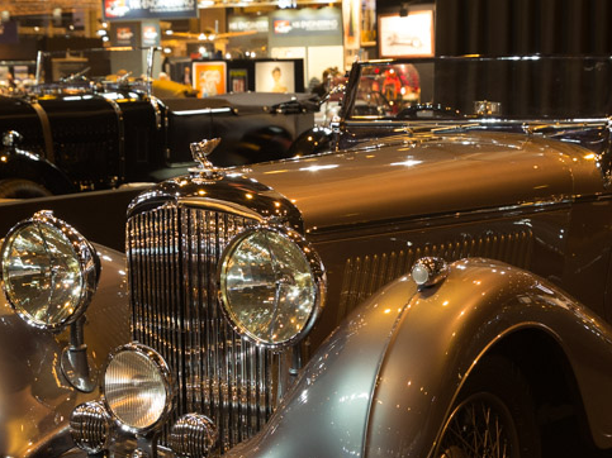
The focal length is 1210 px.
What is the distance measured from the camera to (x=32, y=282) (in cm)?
311

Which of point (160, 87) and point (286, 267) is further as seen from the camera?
point (160, 87)

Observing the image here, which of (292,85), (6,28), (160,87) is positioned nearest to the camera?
(160,87)

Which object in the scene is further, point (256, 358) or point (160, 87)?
point (160, 87)

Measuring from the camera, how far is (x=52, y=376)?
313 cm

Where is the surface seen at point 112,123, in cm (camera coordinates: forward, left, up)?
(851, 135, 73)

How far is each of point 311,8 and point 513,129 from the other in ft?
71.5

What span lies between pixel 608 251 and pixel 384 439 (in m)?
1.55

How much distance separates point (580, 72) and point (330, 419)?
194 cm

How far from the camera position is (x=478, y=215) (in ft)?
10.6

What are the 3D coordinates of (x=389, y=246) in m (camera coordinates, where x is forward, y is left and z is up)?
(3.04, -0.21, -0.04)

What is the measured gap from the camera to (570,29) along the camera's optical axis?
5988 millimetres

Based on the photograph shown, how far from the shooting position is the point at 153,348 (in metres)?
3.01

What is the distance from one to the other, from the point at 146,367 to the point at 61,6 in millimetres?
29907

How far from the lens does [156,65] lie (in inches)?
540

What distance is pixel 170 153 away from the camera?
9.29m

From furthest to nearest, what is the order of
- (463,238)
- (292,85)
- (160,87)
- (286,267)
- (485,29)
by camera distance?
(292,85) > (160,87) > (485,29) > (463,238) > (286,267)

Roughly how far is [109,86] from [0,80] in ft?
51.7

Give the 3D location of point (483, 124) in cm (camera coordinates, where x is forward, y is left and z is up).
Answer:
(401, -59, 34)

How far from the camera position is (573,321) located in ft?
9.48

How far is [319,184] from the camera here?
301cm

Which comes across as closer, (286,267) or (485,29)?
(286,267)

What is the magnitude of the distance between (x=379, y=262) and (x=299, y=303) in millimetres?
413
